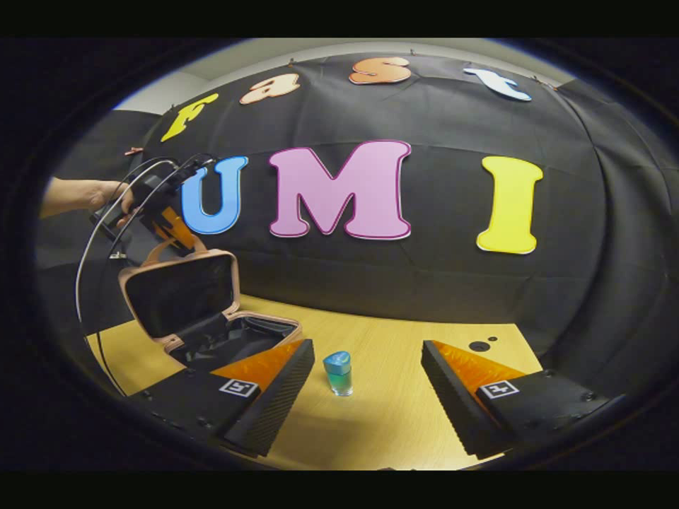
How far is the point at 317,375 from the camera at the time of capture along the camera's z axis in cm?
36.8

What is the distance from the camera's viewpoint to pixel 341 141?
1.480 ft

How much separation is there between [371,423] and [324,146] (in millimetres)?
657

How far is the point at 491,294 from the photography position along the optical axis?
1.533ft

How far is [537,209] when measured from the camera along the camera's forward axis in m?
0.347

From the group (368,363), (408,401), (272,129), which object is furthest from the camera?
(272,129)

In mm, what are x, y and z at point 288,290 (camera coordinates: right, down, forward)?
(-162, 127, 658)

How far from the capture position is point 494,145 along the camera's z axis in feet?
1.110

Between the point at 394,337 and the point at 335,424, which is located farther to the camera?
the point at 394,337

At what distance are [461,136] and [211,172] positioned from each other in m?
0.762

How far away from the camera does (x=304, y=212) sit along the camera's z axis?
538 millimetres

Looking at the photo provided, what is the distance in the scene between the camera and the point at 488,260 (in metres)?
0.441

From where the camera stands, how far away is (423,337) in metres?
0.490

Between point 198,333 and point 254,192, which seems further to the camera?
point 254,192

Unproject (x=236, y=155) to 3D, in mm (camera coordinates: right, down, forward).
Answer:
(-335, -357, 534)

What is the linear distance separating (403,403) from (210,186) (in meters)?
0.859

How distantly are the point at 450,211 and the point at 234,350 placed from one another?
66.1 cm

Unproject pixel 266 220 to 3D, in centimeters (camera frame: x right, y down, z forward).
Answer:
(-21.1, -11.1, 57.9)

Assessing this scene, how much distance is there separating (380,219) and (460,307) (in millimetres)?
351

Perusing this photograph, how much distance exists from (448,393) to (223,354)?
0.538 metres

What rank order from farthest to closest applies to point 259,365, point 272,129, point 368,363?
point 272,129, point 368,363, point 259,365

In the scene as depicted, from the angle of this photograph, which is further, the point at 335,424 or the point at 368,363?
the point at 368,363

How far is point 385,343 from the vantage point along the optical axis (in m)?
0.480
